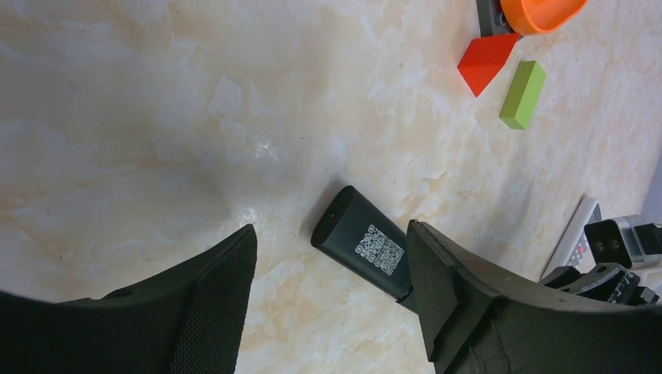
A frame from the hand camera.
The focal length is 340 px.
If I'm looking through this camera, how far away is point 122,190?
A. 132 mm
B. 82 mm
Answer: A. 132 mm
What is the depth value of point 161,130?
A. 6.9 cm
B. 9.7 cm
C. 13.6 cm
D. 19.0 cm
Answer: C. 13.6 cm
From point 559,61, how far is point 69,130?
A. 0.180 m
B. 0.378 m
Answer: B. 0.378 m
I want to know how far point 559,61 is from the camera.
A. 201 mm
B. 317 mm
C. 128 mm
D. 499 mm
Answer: B. 317 mm
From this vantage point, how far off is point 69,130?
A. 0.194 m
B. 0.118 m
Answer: B. 0.118 m
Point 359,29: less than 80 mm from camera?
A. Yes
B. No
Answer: B. No
